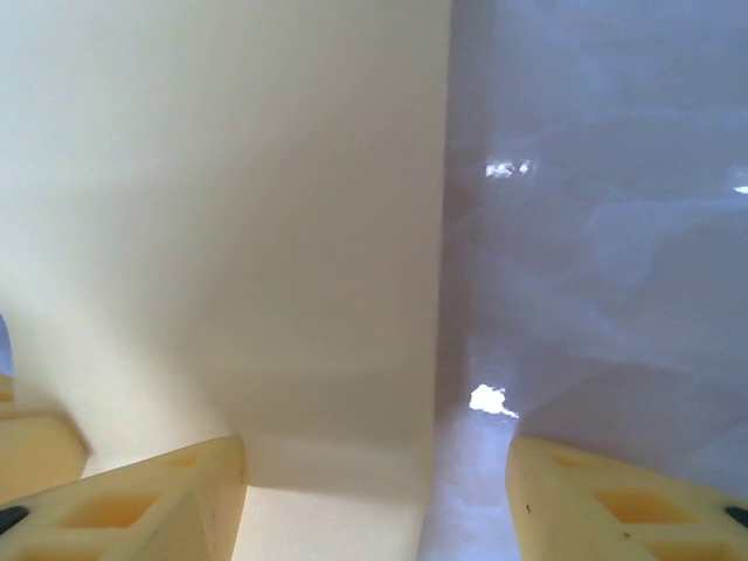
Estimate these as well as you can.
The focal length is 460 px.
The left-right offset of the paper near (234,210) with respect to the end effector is 2.9 centimeters left.
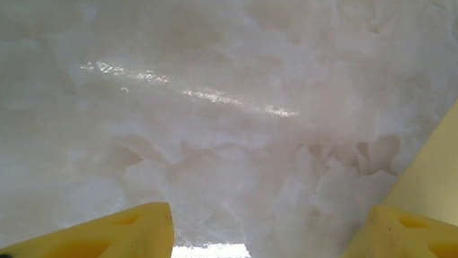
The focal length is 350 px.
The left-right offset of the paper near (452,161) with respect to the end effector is 13.7 centimeters right.
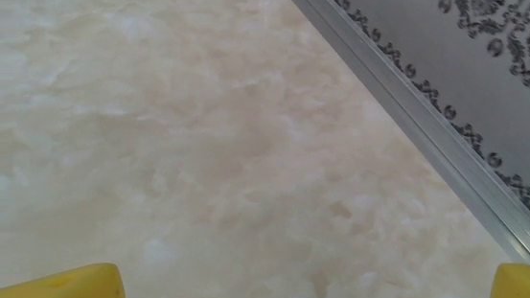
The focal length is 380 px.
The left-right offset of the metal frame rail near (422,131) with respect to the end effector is 9.0 centimeters right.
